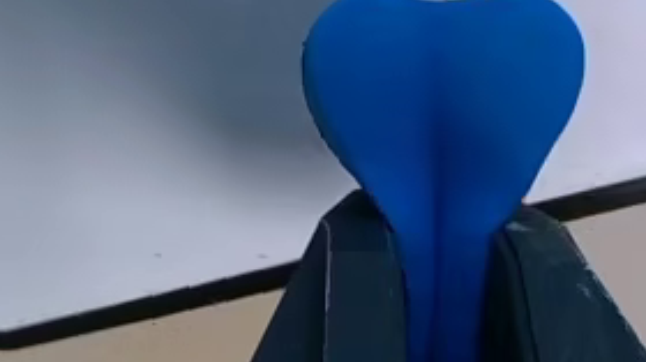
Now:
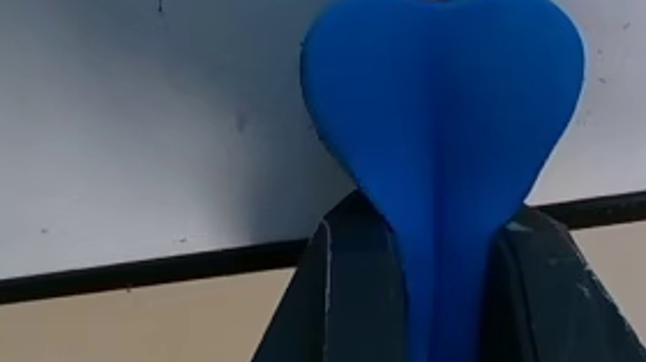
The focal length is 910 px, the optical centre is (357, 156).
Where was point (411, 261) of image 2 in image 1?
on the gripper
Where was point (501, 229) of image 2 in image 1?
on the gripper
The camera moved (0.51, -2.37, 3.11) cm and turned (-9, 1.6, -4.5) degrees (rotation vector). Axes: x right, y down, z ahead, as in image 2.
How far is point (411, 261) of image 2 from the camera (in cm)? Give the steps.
In image 1: it moves with the camera, so can't triangulate
Depth ≈ 10.5 cm
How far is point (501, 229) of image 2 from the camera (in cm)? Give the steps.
In image 1: it moves with the camera, so can't triangulate
Depth ≈ 10.5 cm
